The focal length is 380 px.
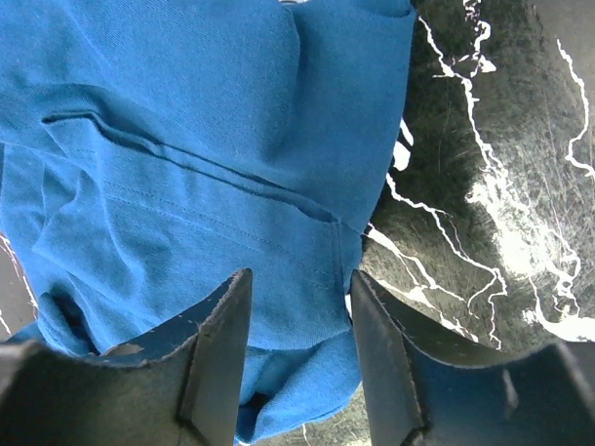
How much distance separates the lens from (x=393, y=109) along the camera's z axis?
5.94 inches

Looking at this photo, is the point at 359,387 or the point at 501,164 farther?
the point at 359,387

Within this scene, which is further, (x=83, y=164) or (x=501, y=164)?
(x=83, y=164)

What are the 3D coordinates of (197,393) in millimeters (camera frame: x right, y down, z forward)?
(-20, 35, 77)

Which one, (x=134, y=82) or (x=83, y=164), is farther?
(x=83, y=164)

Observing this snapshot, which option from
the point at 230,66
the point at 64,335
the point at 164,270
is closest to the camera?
the point at 230,66

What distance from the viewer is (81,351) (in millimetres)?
221

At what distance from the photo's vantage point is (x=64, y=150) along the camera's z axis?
0.183 metres

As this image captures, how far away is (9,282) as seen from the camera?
0.281 meters

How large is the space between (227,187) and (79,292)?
0.365 feet

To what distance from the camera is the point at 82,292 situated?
0.674 ft

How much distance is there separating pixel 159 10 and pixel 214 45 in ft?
0.080

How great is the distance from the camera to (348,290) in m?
0.170

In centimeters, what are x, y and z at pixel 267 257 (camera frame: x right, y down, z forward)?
(-1.3, 1.5, 16.8)

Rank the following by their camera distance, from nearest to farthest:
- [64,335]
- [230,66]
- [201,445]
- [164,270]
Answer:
[201,445] → [230,66] → [164,270] → [64,335]

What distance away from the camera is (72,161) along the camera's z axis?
0.623 ft

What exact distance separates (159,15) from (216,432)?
137 millimetres

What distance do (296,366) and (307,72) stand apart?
5.50 inches

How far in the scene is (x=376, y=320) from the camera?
4.03 inches

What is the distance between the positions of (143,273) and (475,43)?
0.552ft

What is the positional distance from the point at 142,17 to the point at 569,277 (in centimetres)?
19.6

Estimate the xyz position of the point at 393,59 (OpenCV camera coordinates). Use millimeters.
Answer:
(36, -62, 144)

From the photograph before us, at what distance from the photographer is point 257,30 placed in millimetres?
129
